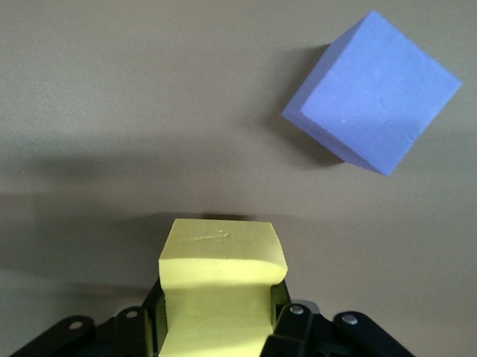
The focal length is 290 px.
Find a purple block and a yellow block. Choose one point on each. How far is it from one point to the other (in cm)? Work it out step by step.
Purple block: pixel (375, 91), depth ~ 14.4 cm
Yellow block: pixel (220, 265), depth ~ 13.4 cm
Offset in the image plane ~ 11.5 cm
Depth offset = 14.4 - 13.4 = 1.0 cm
Straight-line distance = sqrt(offset in the image plane**2 + depth offset**2) = sqrt(11.5**2 + 1.0**2) = 11.5 cm
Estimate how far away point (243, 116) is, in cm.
20.2
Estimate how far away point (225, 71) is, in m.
0.20
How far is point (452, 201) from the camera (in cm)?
21.9
